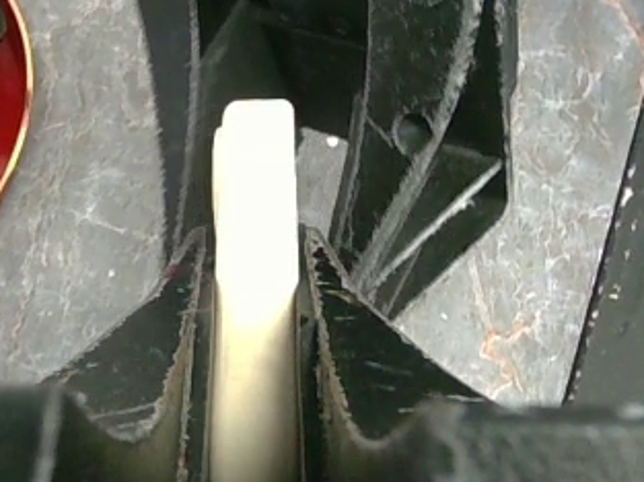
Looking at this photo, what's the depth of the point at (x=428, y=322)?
15.7 in

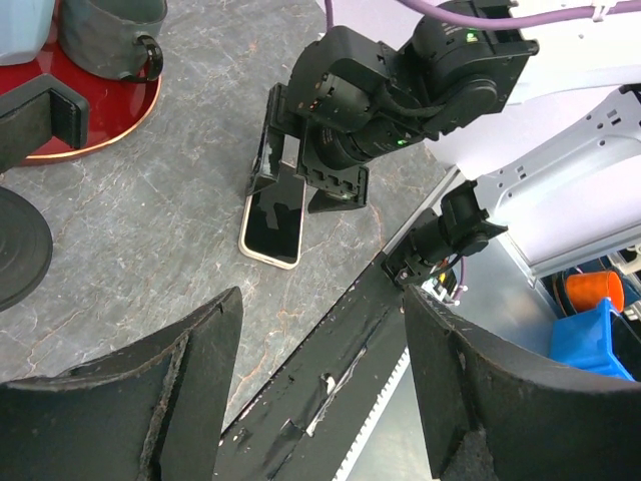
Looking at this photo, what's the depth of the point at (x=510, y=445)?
2.5 in

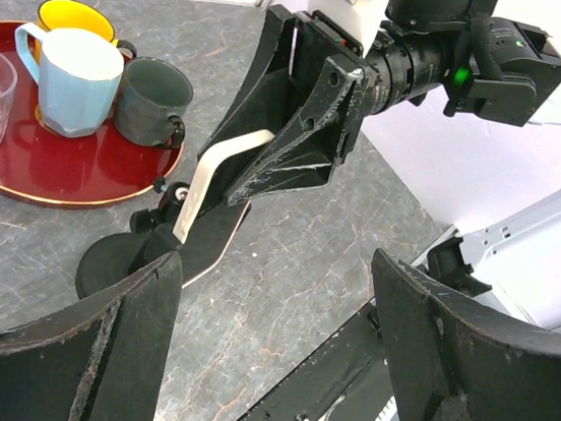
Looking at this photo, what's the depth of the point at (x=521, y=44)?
11.4 in

